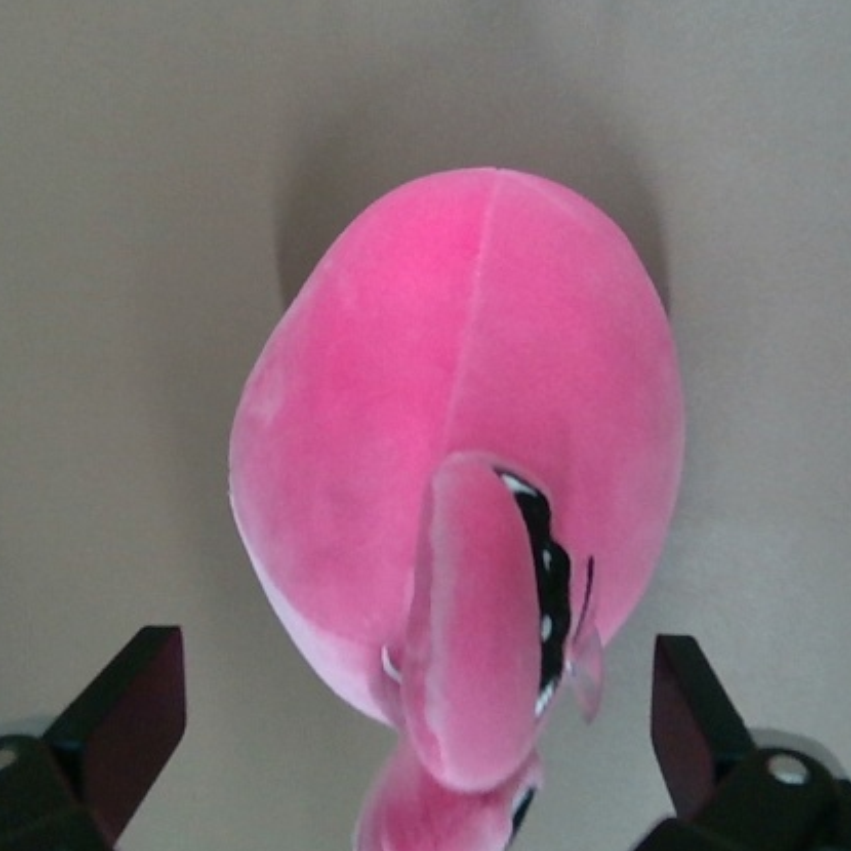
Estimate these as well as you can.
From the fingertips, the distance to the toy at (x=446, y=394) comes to 6.5cm.
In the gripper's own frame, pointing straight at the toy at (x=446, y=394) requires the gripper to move up.
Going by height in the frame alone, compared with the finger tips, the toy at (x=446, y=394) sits higher.
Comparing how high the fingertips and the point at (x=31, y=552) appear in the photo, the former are lower.
